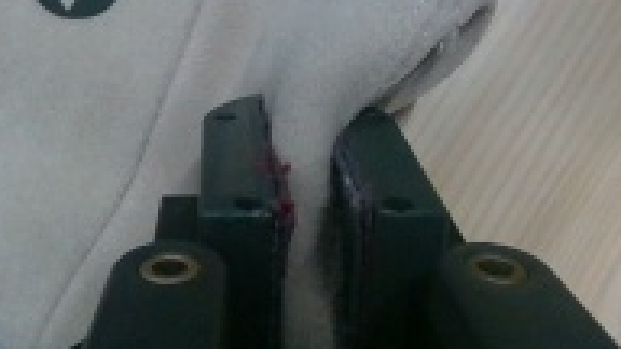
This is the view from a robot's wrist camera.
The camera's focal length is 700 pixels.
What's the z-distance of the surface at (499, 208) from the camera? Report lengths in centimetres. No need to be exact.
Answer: approximately 23 cm
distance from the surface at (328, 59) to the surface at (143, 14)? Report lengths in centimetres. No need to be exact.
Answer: approximately 4 cm
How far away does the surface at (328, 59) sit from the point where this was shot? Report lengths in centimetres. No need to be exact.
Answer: approximately 11 cm
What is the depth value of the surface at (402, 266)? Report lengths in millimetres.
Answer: approximately 79 mm
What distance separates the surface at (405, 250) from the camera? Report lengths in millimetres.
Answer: approximately 78 mm
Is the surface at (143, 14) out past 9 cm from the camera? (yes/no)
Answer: yes
